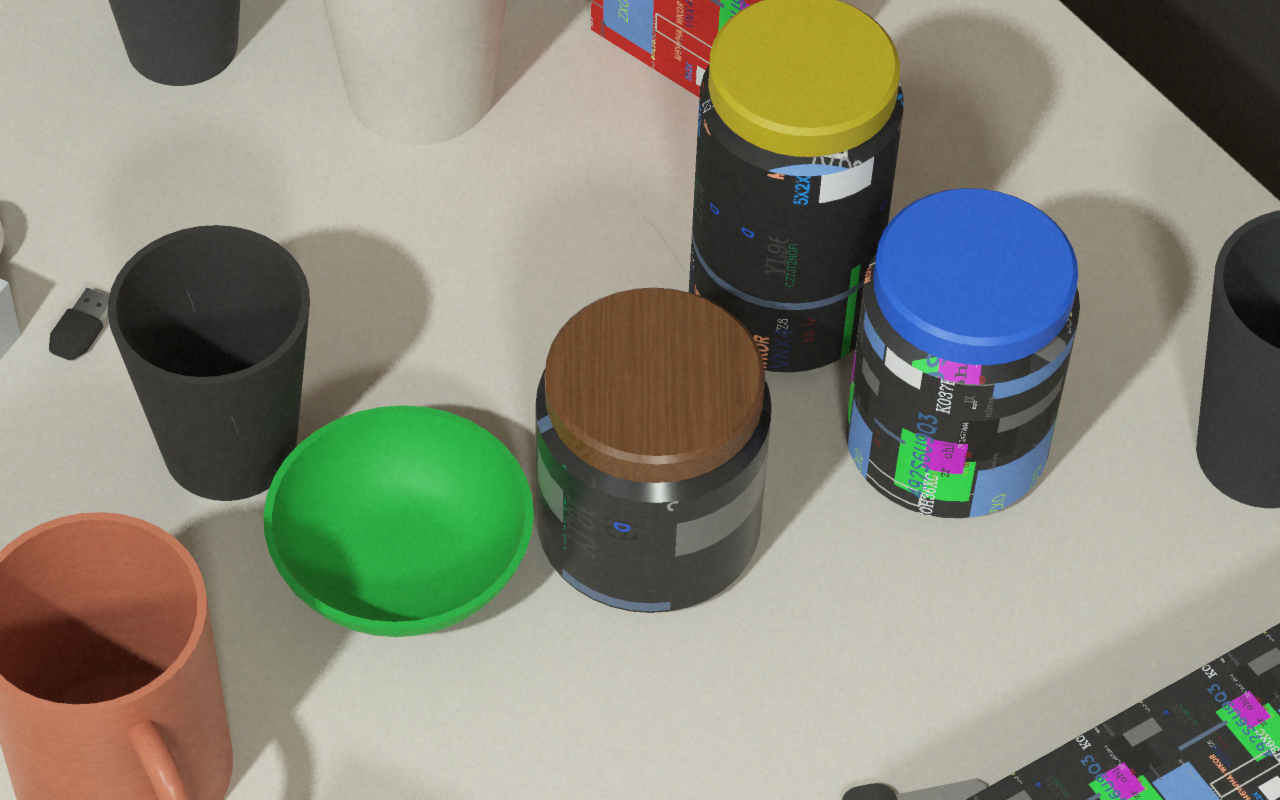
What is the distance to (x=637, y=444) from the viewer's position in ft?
3.427

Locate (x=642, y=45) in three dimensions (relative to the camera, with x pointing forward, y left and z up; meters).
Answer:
(1.268, -0.001, 0.145)

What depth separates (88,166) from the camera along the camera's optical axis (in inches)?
48.70

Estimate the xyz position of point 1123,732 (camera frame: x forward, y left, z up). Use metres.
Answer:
(1.049, -0.164, -0.112)

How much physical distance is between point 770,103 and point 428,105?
0.196 metres

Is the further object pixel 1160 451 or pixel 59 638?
pixel 1160 451

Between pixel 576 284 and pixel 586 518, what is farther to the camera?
pixel 576 284

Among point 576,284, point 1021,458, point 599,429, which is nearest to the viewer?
point 599,429

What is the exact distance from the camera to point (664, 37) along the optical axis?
1.253 m

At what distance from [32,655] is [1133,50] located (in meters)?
0.737

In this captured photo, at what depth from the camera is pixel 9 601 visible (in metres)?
1.024

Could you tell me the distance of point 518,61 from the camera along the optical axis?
50.21 inches

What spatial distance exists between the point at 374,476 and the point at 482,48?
18.4cm

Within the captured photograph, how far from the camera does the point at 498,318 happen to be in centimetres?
119.6

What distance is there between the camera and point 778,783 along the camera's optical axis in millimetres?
1079

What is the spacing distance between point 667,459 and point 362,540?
144mm

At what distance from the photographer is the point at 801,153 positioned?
107.9 centimetres
